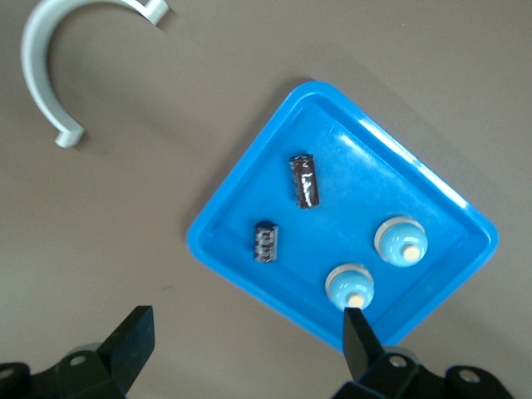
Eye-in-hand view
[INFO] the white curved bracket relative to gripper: Left 22 cm, then up 24 cm, then forward 18 cm.
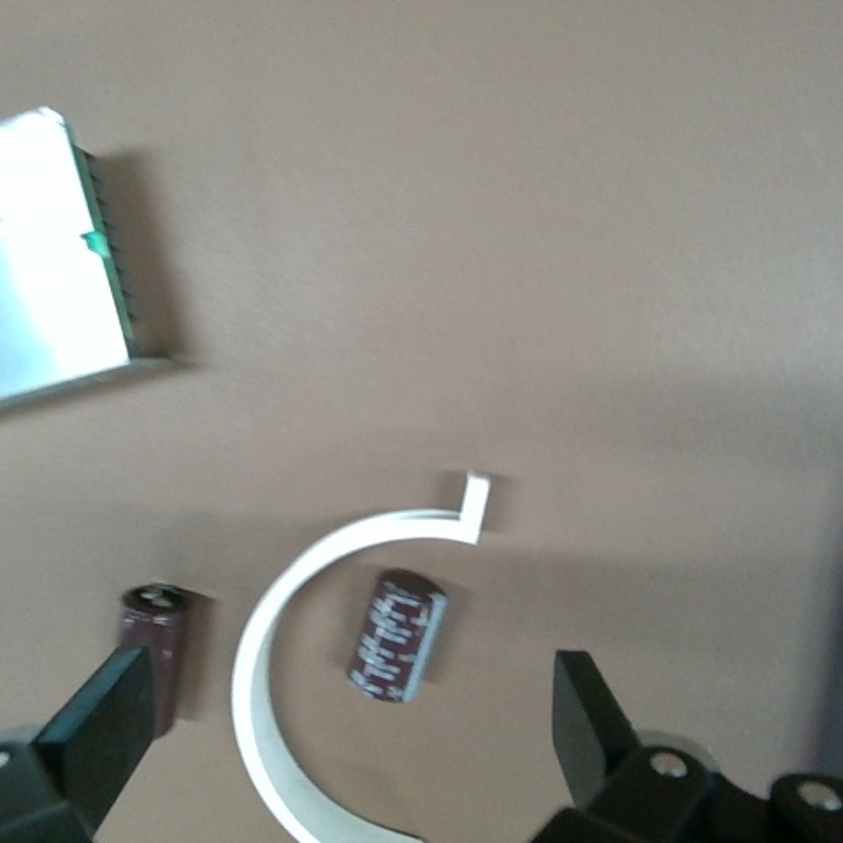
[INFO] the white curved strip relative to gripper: Left 3 cm, then down 11 cm, then forward 12 cm.
